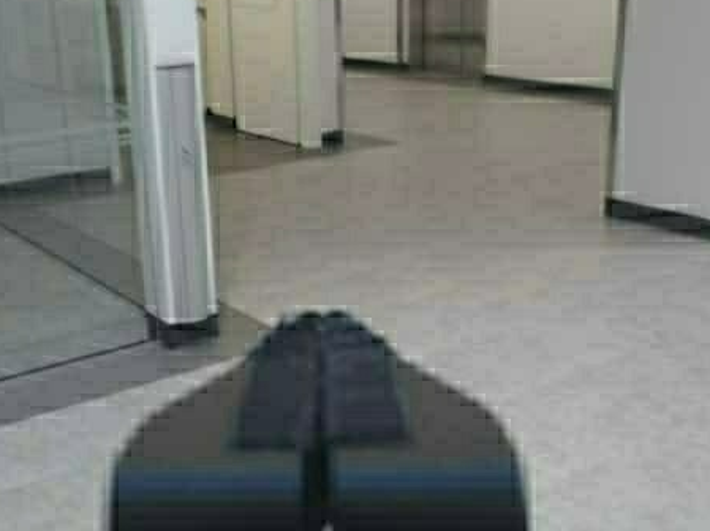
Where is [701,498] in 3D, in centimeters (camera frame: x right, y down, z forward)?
(80.3, 54.2, 233.8)

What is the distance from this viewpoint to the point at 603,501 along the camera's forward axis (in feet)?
7.663

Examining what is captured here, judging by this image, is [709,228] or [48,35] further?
[709,228]

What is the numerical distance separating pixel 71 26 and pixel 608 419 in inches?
72.81

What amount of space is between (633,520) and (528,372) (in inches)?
32.72

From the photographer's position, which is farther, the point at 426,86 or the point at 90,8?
the point at 426,86

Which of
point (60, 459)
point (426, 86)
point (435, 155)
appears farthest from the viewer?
point (426, 86)

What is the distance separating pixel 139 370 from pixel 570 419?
50.94 inches

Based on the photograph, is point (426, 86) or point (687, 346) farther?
point (426, 86)

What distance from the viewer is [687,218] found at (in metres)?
4.400

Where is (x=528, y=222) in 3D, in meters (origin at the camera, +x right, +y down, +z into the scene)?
(0.789, -0.198, 4.621)

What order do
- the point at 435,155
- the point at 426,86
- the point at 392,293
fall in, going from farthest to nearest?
the point at 426,86, the point at 435,155, the point at 392,293

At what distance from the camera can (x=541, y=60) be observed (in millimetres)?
8339

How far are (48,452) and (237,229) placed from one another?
208.2 cm

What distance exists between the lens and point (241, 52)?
21.986ft

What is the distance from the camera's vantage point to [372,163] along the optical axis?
5875 mm

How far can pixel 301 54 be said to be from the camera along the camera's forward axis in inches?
242.27

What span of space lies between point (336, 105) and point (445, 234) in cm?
213.9

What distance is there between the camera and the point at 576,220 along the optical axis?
182.70 inches

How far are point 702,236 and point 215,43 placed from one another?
154.77 inches

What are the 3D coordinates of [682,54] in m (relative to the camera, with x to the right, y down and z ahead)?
(1.372, -0.888, 4.257)

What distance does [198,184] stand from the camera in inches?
123.06

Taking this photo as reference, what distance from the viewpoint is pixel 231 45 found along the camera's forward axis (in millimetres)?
6826
